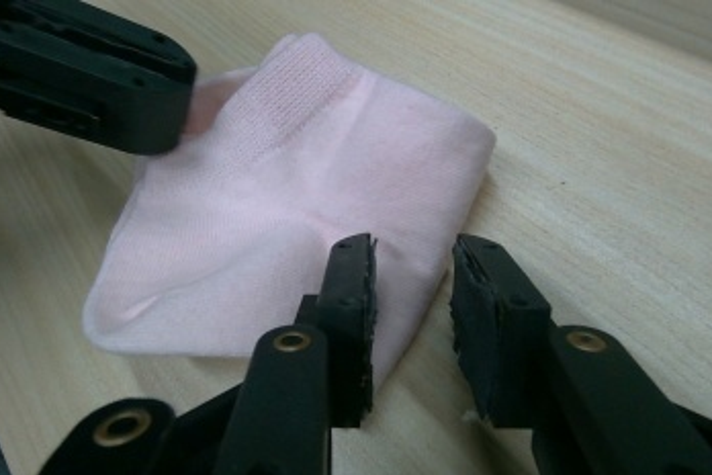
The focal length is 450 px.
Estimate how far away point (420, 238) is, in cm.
10.2
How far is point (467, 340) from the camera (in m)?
0.086
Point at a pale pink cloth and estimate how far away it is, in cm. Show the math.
Pixel: (324, 156)
Edge pixels: (233, 354), (354, 63)
Apparent size = √((354 − 233)² + (354 − 63)²) = 315 px
Real size ≈ 7.5 cm
Distance = focal length × real size / apparent size = 450 × 7.5 / 315 = 10.7 cm
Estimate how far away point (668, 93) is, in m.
0.121
